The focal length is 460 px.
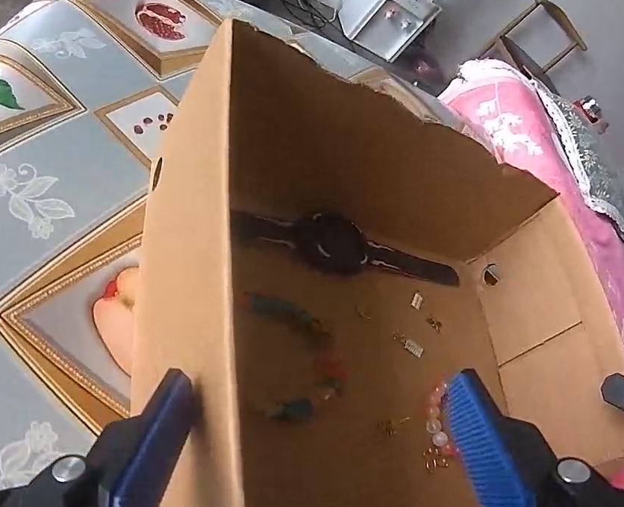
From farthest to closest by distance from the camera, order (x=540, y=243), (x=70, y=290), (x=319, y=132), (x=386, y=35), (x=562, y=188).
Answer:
(x=386, y=35)
(x=562, y=188)
(x=540, y=243)
(x=319, y=132)
(x=70, y=290)

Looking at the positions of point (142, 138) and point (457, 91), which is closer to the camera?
point (142, 138)

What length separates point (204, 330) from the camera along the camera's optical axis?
5.00 inches

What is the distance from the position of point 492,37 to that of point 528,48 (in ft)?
0.686

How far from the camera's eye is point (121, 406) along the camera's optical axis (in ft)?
0.616

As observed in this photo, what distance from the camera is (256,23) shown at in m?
0.441

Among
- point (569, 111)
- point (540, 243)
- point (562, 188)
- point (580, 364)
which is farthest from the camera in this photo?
point (569, 111)

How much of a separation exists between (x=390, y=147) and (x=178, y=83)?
0.171 m

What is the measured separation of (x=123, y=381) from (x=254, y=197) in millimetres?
142

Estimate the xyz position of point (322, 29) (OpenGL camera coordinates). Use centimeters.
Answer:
(3.9, 91.3, -171.5)

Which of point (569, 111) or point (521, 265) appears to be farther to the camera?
point (569, 111)

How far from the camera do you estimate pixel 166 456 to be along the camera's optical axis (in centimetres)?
9.0

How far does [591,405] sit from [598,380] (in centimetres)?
1.8

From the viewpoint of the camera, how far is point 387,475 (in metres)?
0.243

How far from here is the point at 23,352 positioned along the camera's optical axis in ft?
0.567

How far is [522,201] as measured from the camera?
336 mm

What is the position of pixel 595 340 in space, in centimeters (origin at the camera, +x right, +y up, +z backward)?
(20.6, -6.2, -28.5)

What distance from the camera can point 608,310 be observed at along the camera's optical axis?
28.2 cm

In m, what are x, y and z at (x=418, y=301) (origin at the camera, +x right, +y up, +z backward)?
(0.079, -0.035, -0.333)

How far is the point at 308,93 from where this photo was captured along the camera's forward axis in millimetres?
238

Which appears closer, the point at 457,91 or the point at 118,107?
the point at 118,107

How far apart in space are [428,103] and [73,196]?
0.484 metres

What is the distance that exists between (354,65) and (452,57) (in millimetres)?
1826
